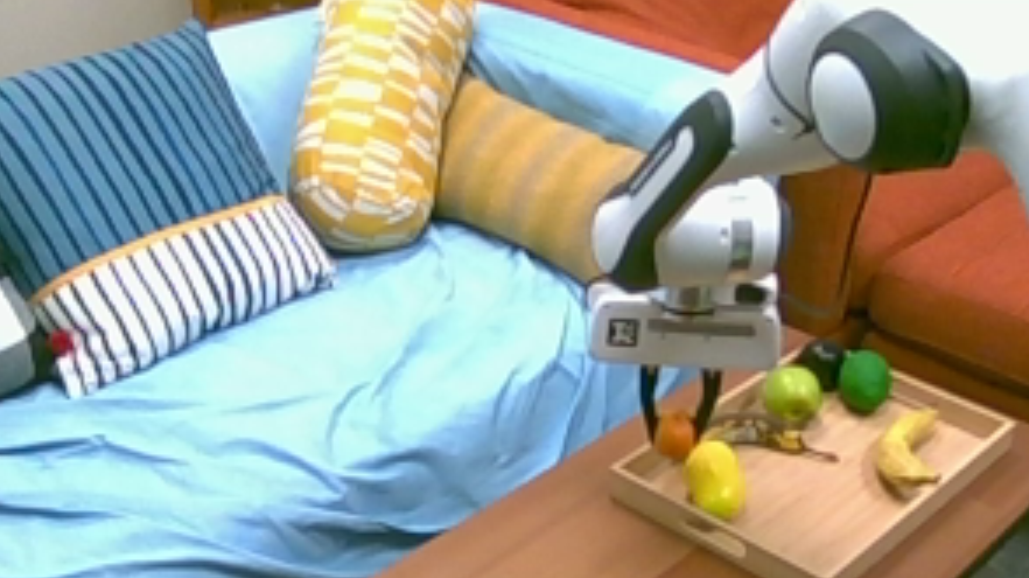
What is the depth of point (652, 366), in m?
1.451
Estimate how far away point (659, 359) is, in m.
1.438
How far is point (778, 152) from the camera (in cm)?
108.6
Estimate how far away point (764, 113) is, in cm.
107.1
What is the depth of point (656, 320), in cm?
141.9
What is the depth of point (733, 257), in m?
1.255
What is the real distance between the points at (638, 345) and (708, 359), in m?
0.073
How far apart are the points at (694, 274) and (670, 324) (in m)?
0.167
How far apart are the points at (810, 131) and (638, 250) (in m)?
0.209
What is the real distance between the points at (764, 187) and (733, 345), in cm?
20.1
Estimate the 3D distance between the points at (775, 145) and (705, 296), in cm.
30.4
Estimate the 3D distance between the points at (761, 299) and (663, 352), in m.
0.117
